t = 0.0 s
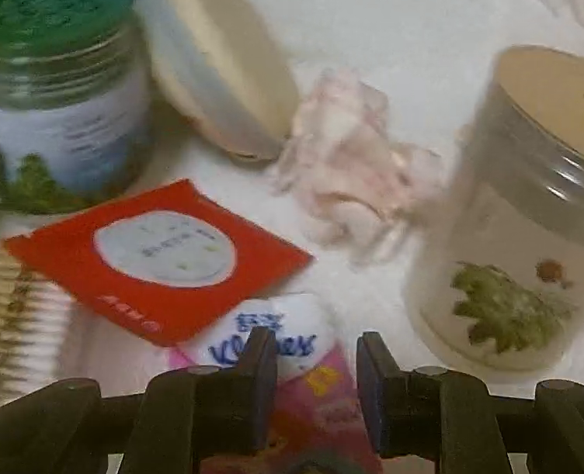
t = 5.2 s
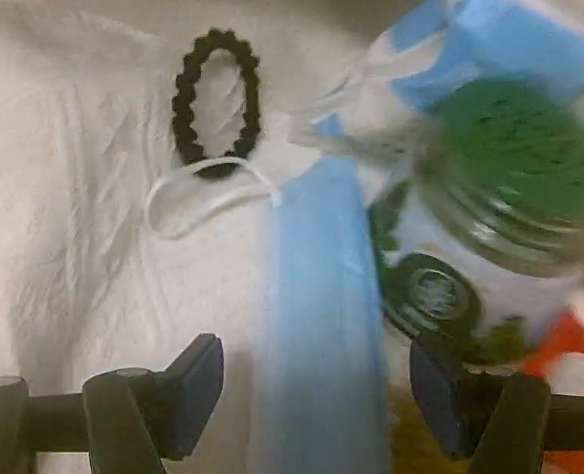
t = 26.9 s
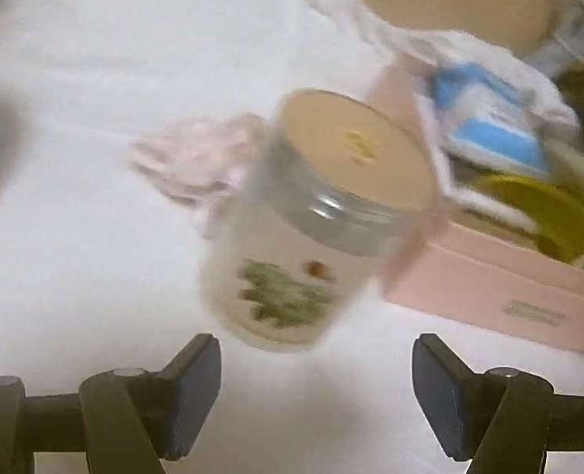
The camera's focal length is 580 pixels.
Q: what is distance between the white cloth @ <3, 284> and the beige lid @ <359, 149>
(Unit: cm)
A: 15.5
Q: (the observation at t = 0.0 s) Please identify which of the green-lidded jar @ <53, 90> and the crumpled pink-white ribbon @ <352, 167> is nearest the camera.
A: green-lidded jar
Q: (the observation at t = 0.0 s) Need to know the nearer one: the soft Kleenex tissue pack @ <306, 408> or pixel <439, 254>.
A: soft Kleenex tissue pack @ <306, 408>
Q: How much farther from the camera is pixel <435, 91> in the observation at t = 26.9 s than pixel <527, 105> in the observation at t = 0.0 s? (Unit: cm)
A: 26.8
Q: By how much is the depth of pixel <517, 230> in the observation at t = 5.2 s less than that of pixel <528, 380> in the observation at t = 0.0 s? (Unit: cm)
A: 6.8
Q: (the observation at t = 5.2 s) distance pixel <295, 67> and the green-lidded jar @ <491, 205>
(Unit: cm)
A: 15.7
